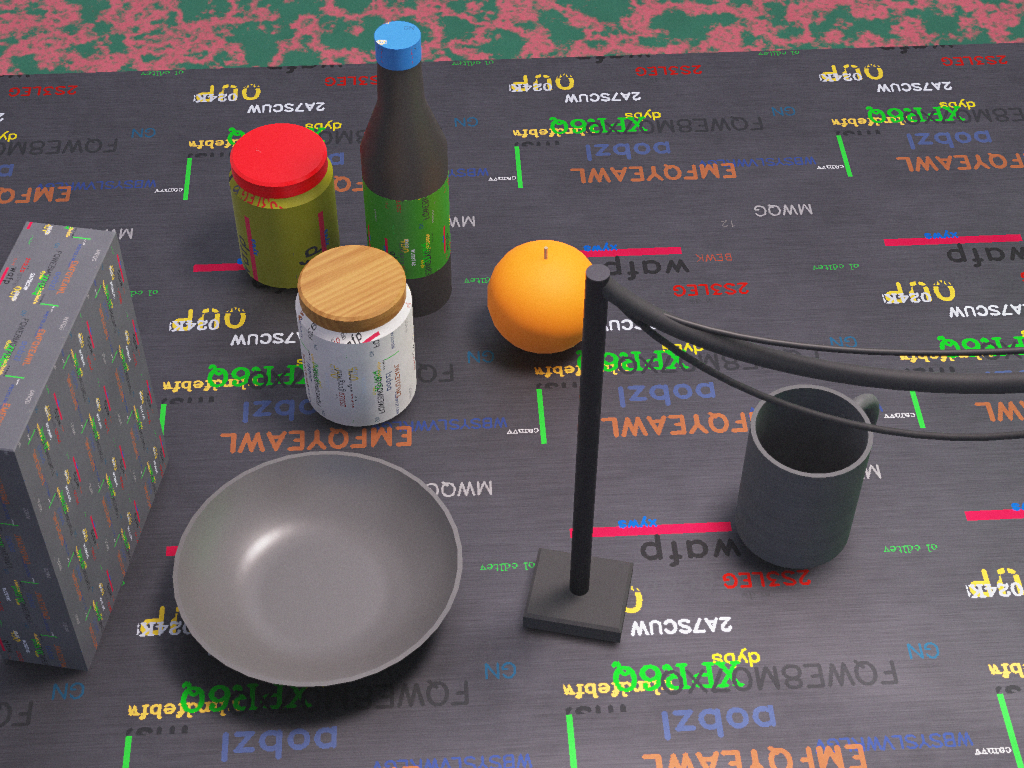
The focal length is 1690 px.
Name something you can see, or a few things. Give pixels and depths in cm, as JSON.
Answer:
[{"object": "box", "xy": [70, 442], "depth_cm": 96.1}]

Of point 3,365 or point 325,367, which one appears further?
point 325,367

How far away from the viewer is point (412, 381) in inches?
46.12

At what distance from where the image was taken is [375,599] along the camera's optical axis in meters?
1.07

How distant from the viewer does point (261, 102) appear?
1.41 metres

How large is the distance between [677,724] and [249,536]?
300 millimetres

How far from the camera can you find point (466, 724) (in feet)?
3.33

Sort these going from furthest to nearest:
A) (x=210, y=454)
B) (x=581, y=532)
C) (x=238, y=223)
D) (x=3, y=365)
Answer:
(x=238, y=223), (x=210, y=454), (x=581, y=532), (x=3, y=365)

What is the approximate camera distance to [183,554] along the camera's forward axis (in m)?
1.06

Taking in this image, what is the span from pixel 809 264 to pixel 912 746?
412mm

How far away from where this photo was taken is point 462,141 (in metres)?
1.38

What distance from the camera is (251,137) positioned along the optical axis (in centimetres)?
121.6

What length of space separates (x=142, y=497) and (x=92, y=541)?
89 millimetres

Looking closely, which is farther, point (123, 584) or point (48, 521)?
point (123, 584)

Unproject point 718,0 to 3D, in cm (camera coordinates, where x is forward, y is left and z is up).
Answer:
(254.4, -31.1, 57.7)

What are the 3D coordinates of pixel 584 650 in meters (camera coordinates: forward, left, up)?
(1.051, -0.045, -0.166)

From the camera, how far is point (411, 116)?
1.12 meters

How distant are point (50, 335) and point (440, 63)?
598 mm
